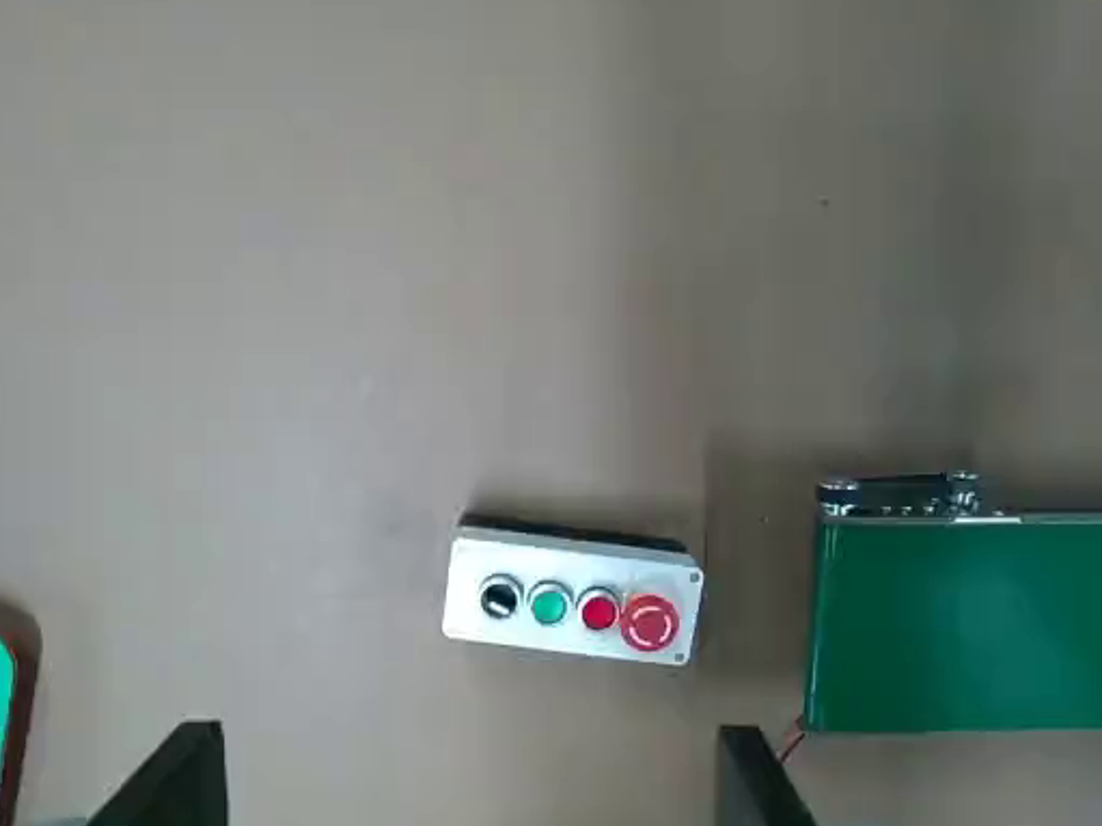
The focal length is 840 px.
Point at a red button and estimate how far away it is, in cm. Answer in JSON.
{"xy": [650, 617], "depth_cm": 54.7}
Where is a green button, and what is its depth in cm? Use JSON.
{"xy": [548, 607], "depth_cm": 55.4}
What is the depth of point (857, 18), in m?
0.560
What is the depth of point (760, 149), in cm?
57.5
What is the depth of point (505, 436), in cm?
60.9
